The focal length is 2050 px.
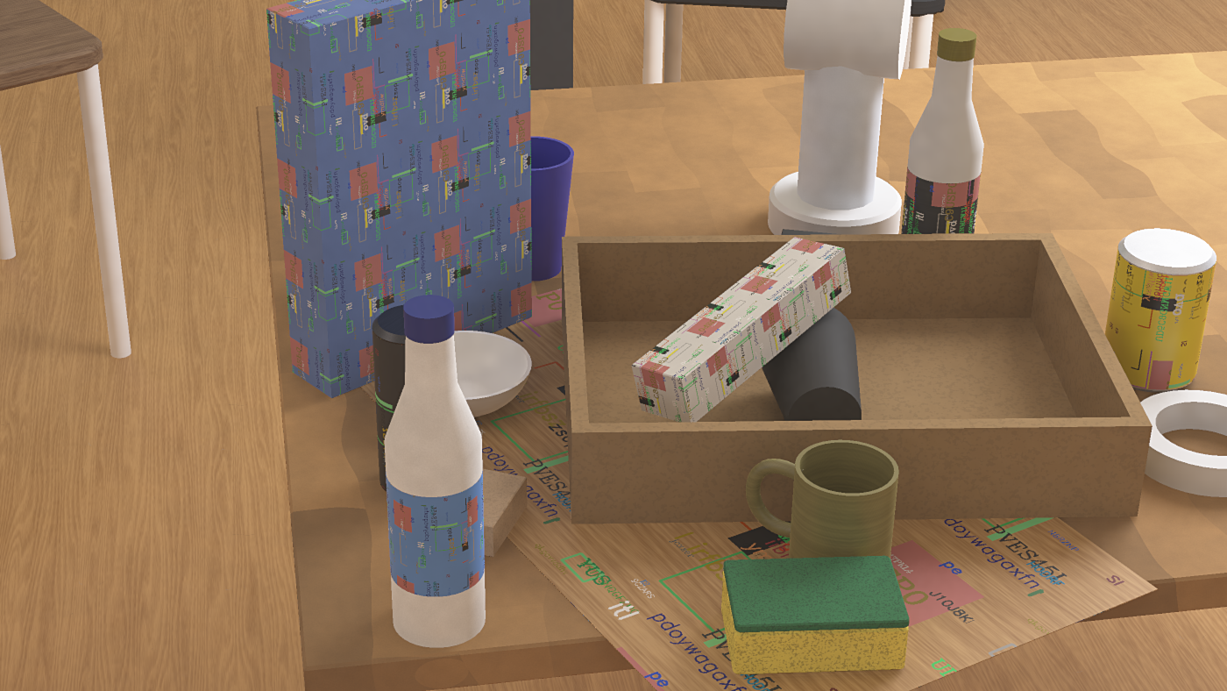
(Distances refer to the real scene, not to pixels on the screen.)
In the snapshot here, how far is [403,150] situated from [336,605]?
0.366 m

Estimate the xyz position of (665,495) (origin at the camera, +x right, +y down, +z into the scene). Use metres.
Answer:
(0.036, 0.104, 1.426)

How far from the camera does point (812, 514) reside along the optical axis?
1.339 m

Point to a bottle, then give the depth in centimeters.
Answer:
(435, 489), 125.3 centimeters

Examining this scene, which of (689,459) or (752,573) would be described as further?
(689,459)

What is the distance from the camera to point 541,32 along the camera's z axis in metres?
2.933

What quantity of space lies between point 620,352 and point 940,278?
0.892ft

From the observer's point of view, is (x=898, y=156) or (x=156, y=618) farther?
(x=156, y=618)

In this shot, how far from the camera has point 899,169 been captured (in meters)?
1.964

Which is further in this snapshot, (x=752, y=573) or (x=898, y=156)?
(x=898, y=156)

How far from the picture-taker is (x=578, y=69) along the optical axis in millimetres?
3838

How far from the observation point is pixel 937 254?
1.668 m

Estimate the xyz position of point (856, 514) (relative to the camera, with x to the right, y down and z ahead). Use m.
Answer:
(0.157, 0.109, 1.329)

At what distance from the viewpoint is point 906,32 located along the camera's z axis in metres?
1.771

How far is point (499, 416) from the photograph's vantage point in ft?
5.110

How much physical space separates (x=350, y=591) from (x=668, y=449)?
0.773 ft

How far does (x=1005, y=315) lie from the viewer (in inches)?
66.88

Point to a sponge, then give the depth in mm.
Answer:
(813, 615), 1281 mm

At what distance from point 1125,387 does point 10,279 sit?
205.5cm
